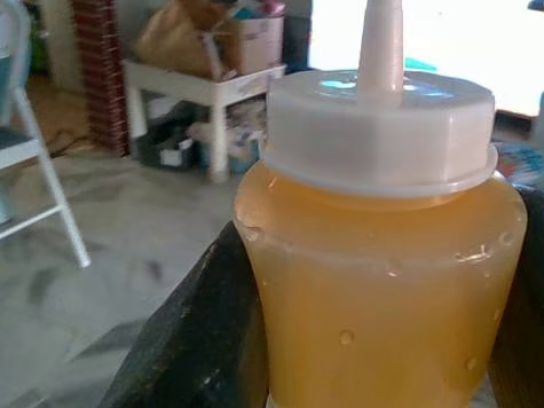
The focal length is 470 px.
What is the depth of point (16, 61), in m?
1.036
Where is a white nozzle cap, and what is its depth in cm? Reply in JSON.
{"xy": [370, 132], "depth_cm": 5.8}
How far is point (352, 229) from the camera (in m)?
0.063
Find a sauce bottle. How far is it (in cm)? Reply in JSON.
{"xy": [380, 226], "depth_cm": 6.3}
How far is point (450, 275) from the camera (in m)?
0.062
